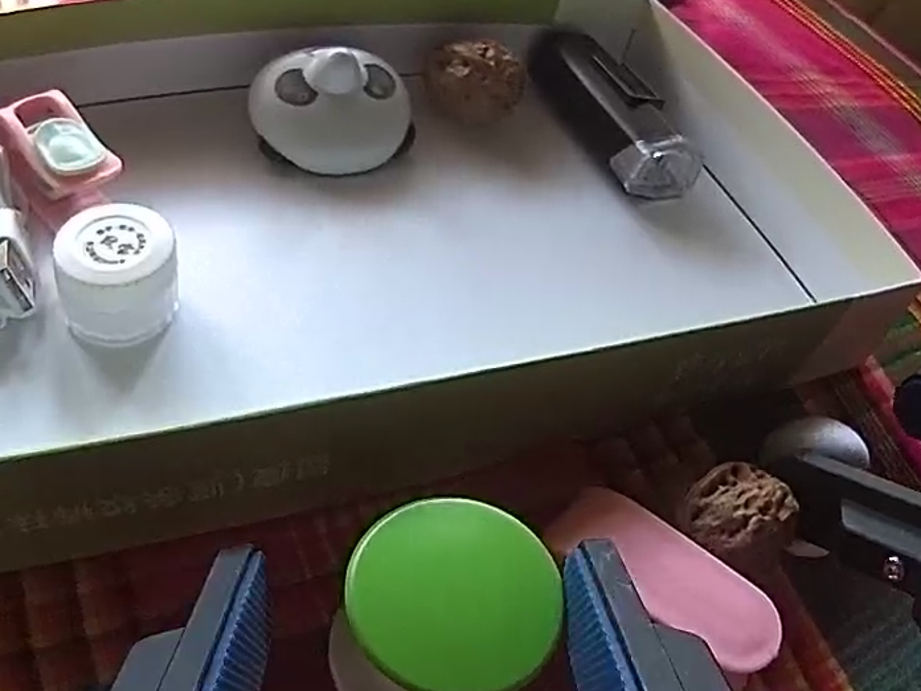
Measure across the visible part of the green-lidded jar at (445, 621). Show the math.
Actual span ≈ 3.0 cm
Endpoints: (345, 597), (553, 648)
Span in the image = √((553 - 345)² + (648 - 597)²) = 214 px
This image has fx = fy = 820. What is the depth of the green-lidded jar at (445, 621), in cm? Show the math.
Depth = focal length × actual span / span in the image = 820 × 3.0 / 214 = 11.5 cm
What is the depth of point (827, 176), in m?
0.207
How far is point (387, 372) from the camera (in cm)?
17.7
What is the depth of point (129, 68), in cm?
21.5
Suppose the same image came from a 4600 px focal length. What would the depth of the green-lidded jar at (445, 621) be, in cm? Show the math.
Depth = focal length × actual span / span in the image = 4600 × 3.0 / 214 = 64.5 cm
